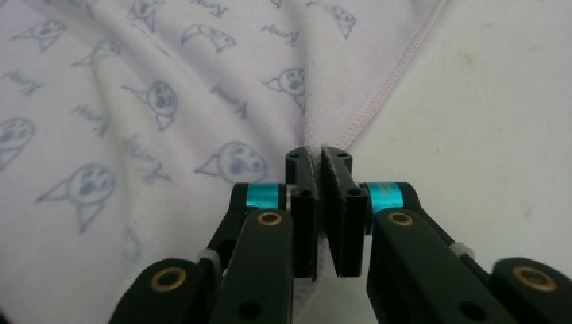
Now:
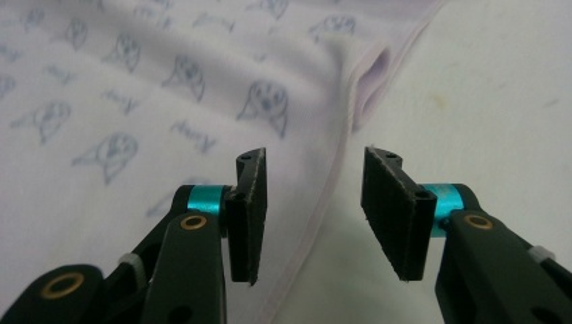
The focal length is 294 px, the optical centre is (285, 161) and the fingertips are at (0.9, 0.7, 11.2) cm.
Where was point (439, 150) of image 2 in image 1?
[463, 103]
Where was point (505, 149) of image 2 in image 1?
[529, 106]
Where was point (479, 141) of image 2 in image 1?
[505, 97]
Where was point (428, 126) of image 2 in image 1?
[455, 81]
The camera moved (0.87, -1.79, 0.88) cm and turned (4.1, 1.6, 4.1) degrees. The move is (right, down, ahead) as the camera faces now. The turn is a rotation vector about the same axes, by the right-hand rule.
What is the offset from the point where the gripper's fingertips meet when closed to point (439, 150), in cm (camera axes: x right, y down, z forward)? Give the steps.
Match in image 1: (463, 103)
Lens distortion: small
Corrected for the turn = (463, 103) rotated by (-4.1, -1.6, -4.1) degrees = (446, 113)
Parallax in y = 113 − 150 = -37 px
Pixels from centre = 113 − 161 = -48 px
Depth = (focal length × move down − pixels from centre × move ahead) ÷ parallax = (294 × (-1.79) − (-48) × 0.88) ÷ (-37) = (-526.26 − (-42.24)) ÷ (-37) = -484.02 ÷ (-37) = 13.1 cm
Right of the camera = (x − centre x) × depth ÷ focal length = (439 − 285) × 13.1 ÷ 294 = 6.9 cm
Down from the camera = (y − centre y) × depth ÷ focal length = (150 − 161) × 13.1 ÷ 294 = -0.5 cm
Offset = (right, down, depth) − fingertips = (6.9, -0.5, 13.1) − (0.9, 0.7, 11.2) = (6.0, -1.2, 1.9) cm
Would closing now pinch that exact spot? no
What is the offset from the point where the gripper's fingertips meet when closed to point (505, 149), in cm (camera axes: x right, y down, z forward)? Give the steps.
Match in image 1: (529, 106)
Lens distortion: small
Corrected for the turn = (529, 106) rotated by (-4.1, -1.6, -4.1) degrees = (509, 112)
Parallax in y = 112 − 149 = -37 px
Pixels from centre = 112 − 161 = -49 px
Depth = (focal length × move down − pixels from centre × move ahead) ÷ parallax = (294 × (-1.79) − (-49) × 0.88) ÷ (-37) = (-526.26 − (-43.12)) ÷ (-37) = -483.14 ÷ (-37) = 13.1 cm
Right of the camera = (x − centre x) × depth ÷ focal length = (505 − 285) × 13.1 ÷ 294 = 9.8 cm
Down from the camera = (y − centre y) × depth ÷ focal length = (149 − 161) × 13.1 ÷ 294 = -0.5 cm
Offset = (right, down, depth) − fingertips = (9.8, -0.5, 13.1) − (0.9, 0.7, 11.2) = (8.9, -1.2, 1.9) cm
Would closing now pinch that exact spot? no
